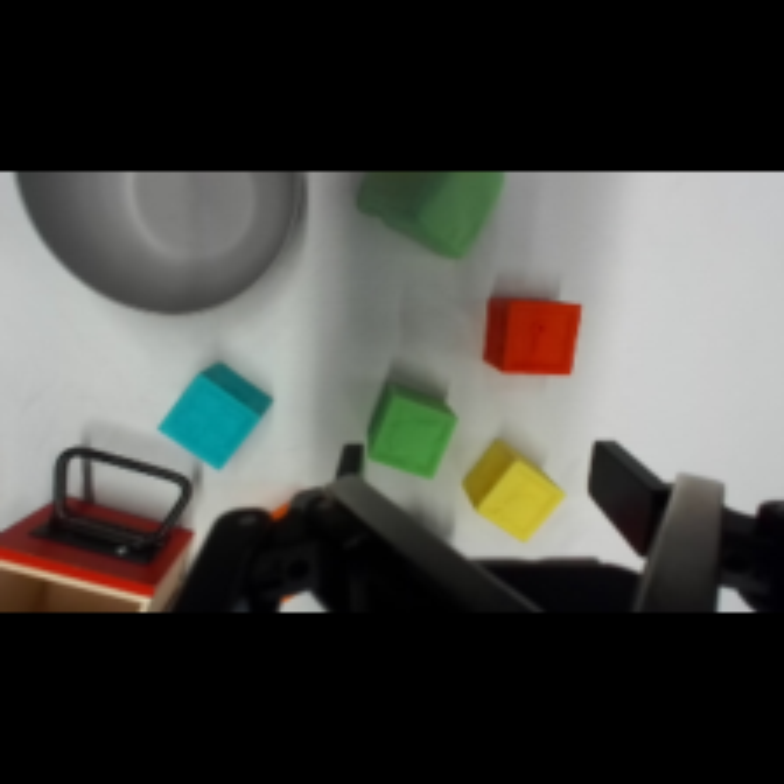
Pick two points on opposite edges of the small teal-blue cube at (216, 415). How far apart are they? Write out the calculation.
True span ≈ 5.4 cm
Edge pixels: (186, 393), (246, 436)
Span in the image = √((246 - 186)² + (436 - 393)²) = 74 px
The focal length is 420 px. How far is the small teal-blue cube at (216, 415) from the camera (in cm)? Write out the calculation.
Depth = focal length · true span / span in the image = 420 · 5.4 / 74 = 30.6 cm
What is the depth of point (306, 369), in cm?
37.0
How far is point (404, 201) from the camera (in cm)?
31.1
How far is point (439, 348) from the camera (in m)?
0.375
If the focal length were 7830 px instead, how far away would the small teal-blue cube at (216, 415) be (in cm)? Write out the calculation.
Depth = focal length · true span / span in the image = 7830 · 5.4 / 74 = 571.4 cm
